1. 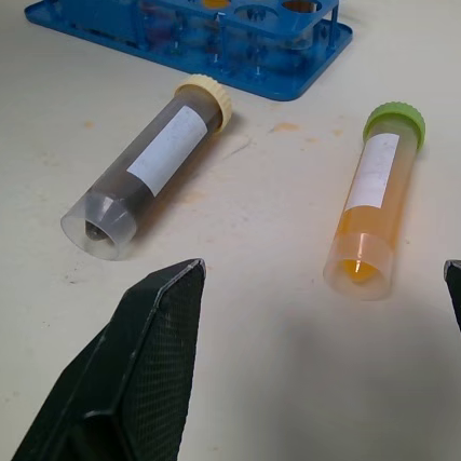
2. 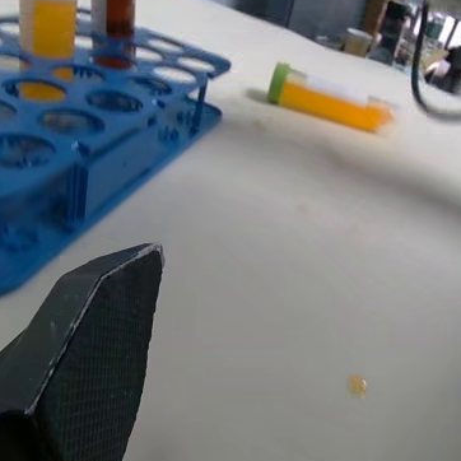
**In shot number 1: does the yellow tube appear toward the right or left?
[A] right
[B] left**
A

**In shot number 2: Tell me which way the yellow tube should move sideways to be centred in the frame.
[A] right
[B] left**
B

